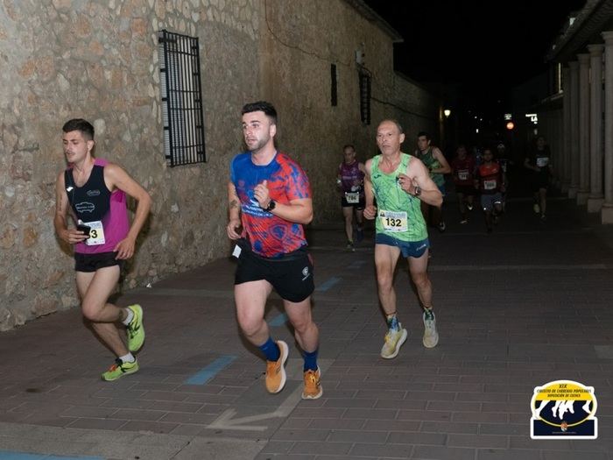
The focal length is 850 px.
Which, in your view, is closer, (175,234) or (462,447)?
(462,447)

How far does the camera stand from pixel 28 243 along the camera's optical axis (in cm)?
846

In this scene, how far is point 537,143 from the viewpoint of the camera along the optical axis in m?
18.2

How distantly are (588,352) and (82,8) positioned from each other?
6374 millimetres

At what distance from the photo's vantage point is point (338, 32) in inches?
829

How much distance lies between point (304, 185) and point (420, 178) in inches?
59.3

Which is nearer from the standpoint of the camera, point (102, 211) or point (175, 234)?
point (102, 211)

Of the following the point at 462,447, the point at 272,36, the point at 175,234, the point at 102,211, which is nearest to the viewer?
the point at 462,447

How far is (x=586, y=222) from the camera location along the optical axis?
17.5 m

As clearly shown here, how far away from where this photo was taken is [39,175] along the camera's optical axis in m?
8.58

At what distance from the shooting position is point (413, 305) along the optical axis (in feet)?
29.6

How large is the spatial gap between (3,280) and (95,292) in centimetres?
246

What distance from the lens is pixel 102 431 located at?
17.0 feet

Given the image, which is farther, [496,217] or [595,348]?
[496,217]

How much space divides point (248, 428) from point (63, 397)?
5.11 ft

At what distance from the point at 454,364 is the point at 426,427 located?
60.6 inches

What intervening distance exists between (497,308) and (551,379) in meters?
2.68

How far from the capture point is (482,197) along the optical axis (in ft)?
53.2

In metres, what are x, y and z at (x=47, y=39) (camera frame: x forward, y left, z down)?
(8.77, 2.66, -1.95)

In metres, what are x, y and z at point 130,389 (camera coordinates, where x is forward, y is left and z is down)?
(6.09, 1.26, 1.14)

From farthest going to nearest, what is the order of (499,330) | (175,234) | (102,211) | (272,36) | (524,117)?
1. (524,117)
2. (272,36)
3. (175,234)
4. (499,330)
5. (102,211)

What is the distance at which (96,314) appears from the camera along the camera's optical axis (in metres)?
6.07

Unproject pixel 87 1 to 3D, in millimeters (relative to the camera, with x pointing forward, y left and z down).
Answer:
(9469, 2435, -2537)
